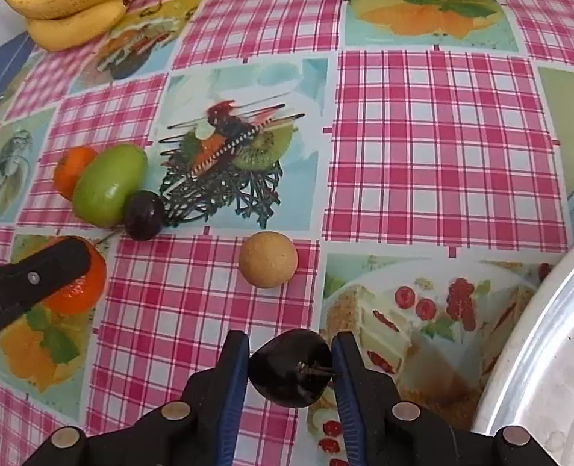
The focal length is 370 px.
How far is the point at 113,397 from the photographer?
17.5 cm

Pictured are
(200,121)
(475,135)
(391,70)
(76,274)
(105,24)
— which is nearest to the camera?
(76,274)

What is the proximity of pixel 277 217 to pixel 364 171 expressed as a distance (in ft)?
0.163

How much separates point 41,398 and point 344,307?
20.4cm

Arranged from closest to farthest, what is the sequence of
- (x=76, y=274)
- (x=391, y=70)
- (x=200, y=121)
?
(x=76, y=274), (x=391, y=70), (x=200, y=121)

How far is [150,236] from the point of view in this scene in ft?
0.644

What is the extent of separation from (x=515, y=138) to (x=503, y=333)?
10.2cm

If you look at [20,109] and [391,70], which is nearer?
[391,70]

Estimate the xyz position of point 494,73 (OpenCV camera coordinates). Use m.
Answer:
(0.124, -0.096, 0.182)

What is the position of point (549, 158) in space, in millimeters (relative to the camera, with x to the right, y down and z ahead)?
(139, -40, 158)

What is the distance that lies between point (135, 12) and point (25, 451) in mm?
411

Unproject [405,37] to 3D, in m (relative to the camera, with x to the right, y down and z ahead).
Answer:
(0.076, -0.126, 0.205)

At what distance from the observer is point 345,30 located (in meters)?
0.219

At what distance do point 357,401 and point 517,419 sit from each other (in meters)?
0.097

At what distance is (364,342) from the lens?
6.10 inches

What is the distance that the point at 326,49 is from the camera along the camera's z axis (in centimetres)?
21.7

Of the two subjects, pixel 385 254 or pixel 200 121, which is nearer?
pixel 385 254

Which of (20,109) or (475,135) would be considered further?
(20,109)

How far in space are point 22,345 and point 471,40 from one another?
367 mm

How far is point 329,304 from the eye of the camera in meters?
0.165

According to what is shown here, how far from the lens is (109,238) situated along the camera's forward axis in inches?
8.40

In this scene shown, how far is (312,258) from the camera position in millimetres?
174

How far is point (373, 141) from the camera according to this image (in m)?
0.187
